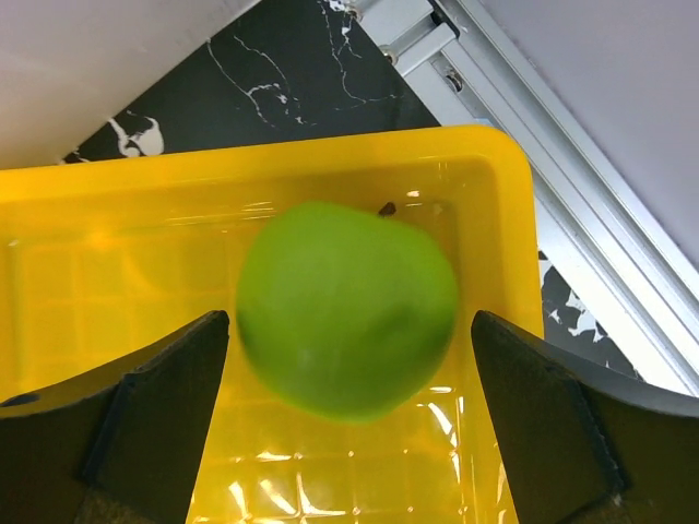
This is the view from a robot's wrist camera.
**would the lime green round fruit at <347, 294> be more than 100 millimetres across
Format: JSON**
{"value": false}

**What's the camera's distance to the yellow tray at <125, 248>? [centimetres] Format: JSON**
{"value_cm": 20.5}

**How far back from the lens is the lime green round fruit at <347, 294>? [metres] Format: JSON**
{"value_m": 0.130}

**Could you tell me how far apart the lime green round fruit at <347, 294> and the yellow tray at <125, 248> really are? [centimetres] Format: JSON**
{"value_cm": 13.3}

